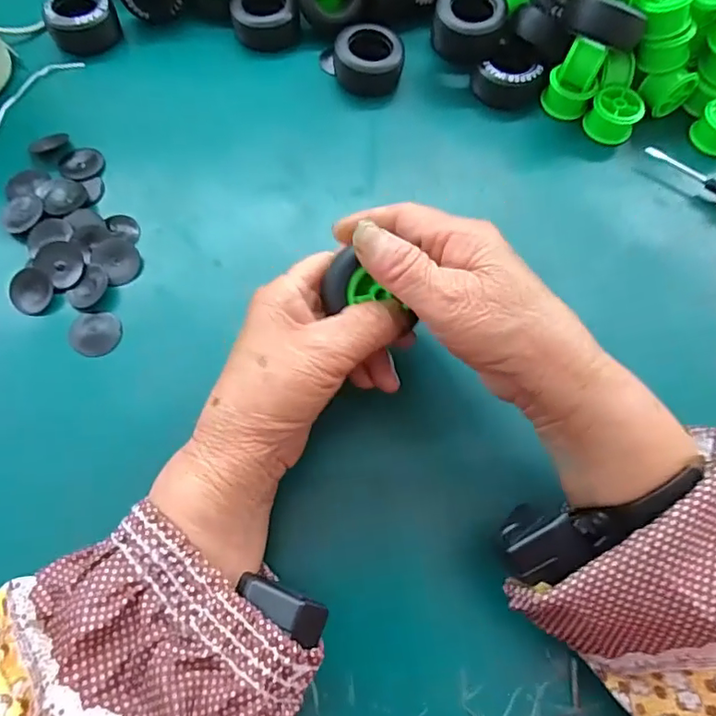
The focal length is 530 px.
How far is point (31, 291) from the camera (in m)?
0.310
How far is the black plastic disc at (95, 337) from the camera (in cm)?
30.6
